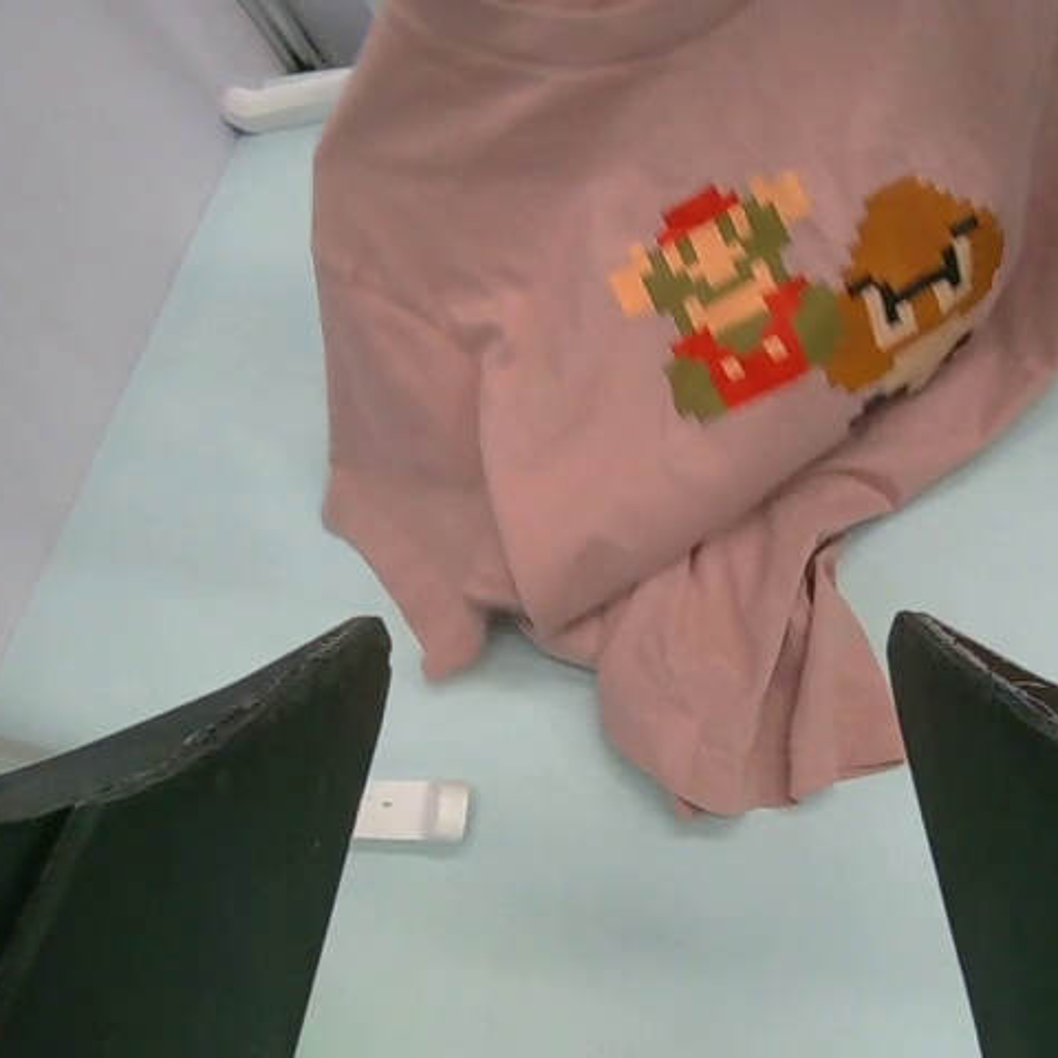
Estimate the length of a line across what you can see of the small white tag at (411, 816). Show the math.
Real size ~ 2.8 cm
Endpoints: (411, 839), (413, 780)
Apparent size = sqrt((413 - 411)**2 + (839 - 780)**2) = 59 px
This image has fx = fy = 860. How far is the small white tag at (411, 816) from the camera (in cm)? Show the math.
Distance = focal length * real size / apparent size = 860 * 2.8 / 59 = 40.8 cm
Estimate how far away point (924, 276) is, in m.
0.396
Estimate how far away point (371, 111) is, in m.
0.368
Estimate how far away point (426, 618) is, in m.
0.470
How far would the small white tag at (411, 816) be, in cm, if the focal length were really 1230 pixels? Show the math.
Distance = focal length * real size / apparent size = 1230 * 2.8 / 59 = 58.4 cm
